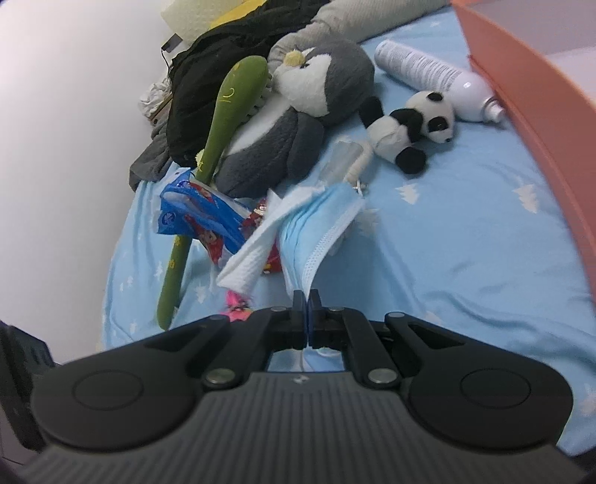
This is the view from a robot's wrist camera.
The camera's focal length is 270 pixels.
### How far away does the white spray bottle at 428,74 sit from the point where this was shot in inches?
around 10.8 inches

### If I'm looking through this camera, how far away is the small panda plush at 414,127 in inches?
around 10.4 inches

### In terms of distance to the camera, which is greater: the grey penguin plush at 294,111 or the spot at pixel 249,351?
the grey penguin plush at 294,111

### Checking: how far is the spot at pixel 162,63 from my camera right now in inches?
around 62.1 inches

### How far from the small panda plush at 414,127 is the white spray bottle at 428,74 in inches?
around 3.5 inches

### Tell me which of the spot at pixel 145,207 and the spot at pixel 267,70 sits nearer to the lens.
the spot at pixel 267,70

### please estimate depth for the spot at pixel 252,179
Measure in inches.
around 14.1 inches

